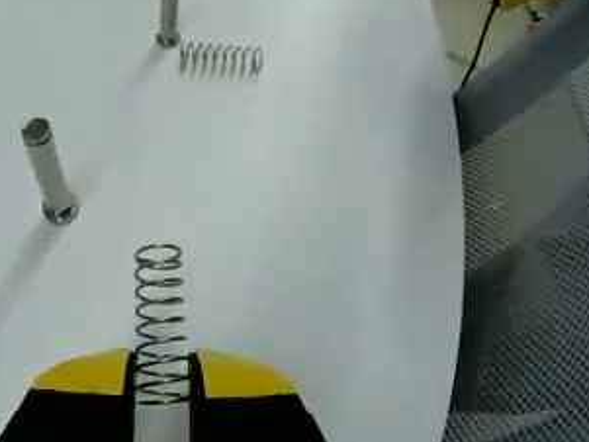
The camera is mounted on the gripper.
Of the loose spring at pixel x=224, y=59 and point x=294, y=378, the shallower in depth is point x=294, y=378.
Point x=257, y=214 appears at a camera distance of 203 mm.
Point x=413, y=372 is at a depth of 186 mm.
Behind point x=226, y=331, at a greater camera distance, sits point x=464, y=94, by 140 mm.
Of point x=419, y=354 and point x=253, y=51, the more distant from the viewpoint is point x=253, y=51.
The direct distance between point x=413, y=372 and the loose spring at pixel x=224, y=59 works out to 216 mm.
